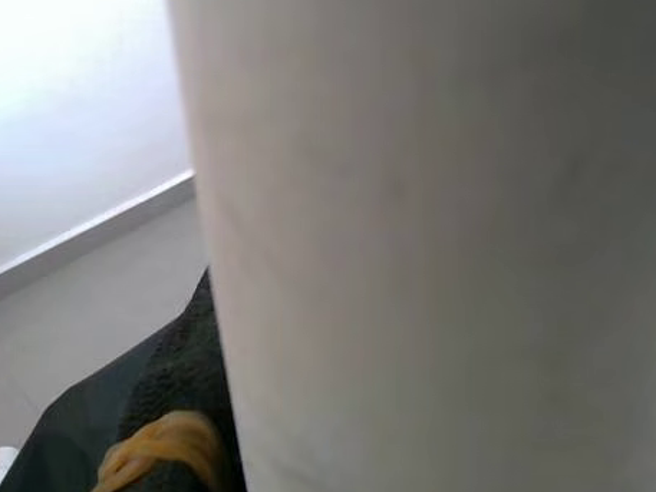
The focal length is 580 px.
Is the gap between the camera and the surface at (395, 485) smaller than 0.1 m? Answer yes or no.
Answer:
yes
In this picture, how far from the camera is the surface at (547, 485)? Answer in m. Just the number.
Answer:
0.067
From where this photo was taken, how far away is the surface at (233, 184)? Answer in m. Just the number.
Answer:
0.061
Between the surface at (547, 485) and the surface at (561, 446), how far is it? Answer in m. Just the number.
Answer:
0.006
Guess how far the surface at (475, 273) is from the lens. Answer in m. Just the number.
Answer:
0.055
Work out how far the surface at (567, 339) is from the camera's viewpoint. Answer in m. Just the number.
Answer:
0.057
